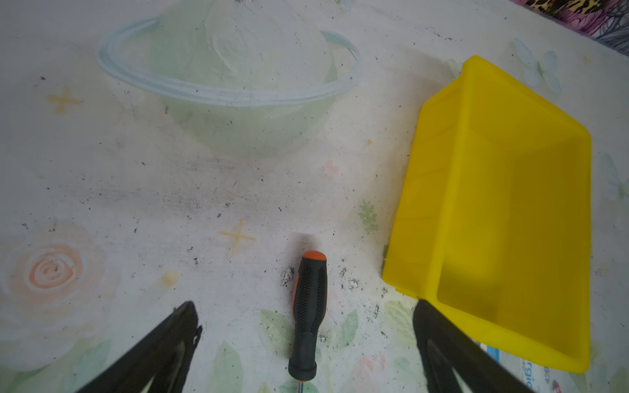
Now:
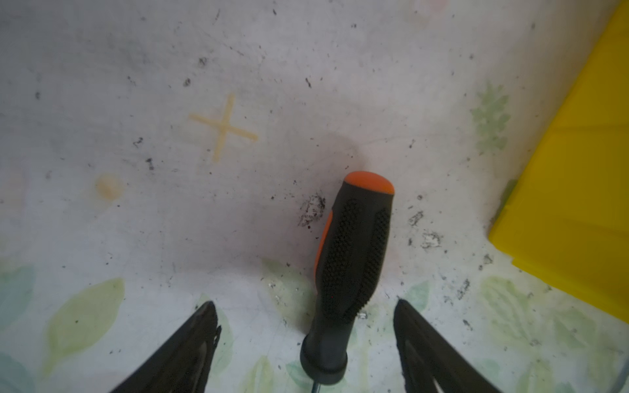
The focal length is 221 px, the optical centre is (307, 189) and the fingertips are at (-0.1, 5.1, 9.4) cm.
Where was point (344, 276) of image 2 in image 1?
[308, 307]
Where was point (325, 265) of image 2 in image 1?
[297, 303]
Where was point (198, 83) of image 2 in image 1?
[225, 215]
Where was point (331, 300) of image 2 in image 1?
[302, 322]
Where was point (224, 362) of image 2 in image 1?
[237, 392]
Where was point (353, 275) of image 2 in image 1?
[312, 304]
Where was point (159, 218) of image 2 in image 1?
[198, 293]
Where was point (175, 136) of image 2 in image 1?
[211, 243]
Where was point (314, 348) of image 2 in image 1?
[296, 358]
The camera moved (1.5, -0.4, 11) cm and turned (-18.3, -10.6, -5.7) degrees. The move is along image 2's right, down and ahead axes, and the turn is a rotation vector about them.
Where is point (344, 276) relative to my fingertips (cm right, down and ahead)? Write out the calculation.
Same point in image 1: (308, 307)
Lens distortion: small, but non-square pixels can throw off triangulation
Depth by eye ≈ 9.7 cm
Right of the camera ≈ 1.6 cm
Down from the camera ≈ 3.6 cm
Offset = (right, down, depth) - fingertips = (1.6, 3.6, 9.7) - (-0.1, 5.1, 9.4) = (1.7, -1.5, 0.3) cm
Between the fingers? maybe
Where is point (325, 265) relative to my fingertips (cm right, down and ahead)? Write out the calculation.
Same point in image 1: (297, 303)
Lens distortion: small, but non-square pixels can throw off triangulation
Depth by eye ≈ 9.9 cm
Right of the camera ≈ 0.8 cm
Down from the camera ≈ 3.2 cm
Offset = (right, down, depth) - fingertips = (0.8, 3.2, 9.9) - (-0.1, 5.1, 9.4) = (0.9, -1.9, 0.5) cm
Between the fingers? maybe
